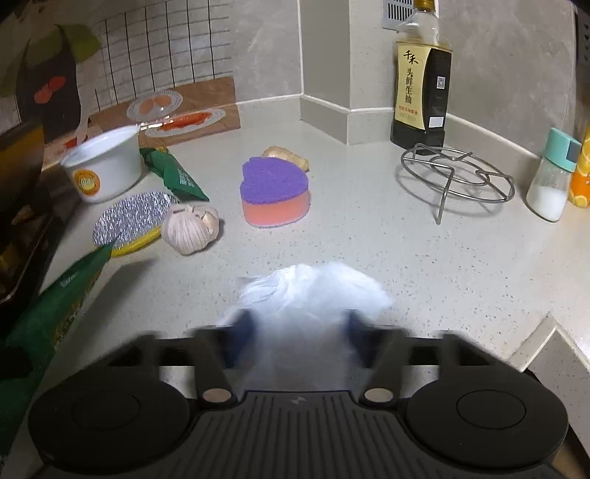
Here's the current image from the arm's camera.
**Between the soy sauce bottle located at (420, 74) and the spot at (398, 372), what's closest to the camera? Format: JSON**
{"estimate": "spot at (398, 372)"}

**what is distance between the spot at (417, 111) and the soy sauce bottle located at (420, 74)
Answer in inches. Format: JSON**
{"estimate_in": 2.4}

**How far is the spot at (485, 113) from the spot at (344, 107), in inches? Format: JSON**
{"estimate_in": 9.7}

**Is the spot at (271, 330) farther from the camera than the spot at (173, 96)? Format: JSON**
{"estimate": false}

